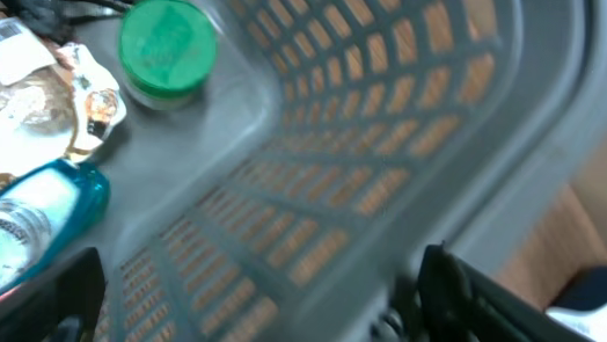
What's the sideways correction so the jaws line up with the green-lidded jar at column 167, row 46? Measure in centimeters.
=> left: 6.3 cm
From the fingertips, how far forward (along the gripper axis) is the green-lidded jar at column 167, row 46? Measure in centimeters.
=> 17.9 cm
Does the hand have to go higher or lower in its camera image to point at the green-lidded jar at column 167, row 46?
=> up
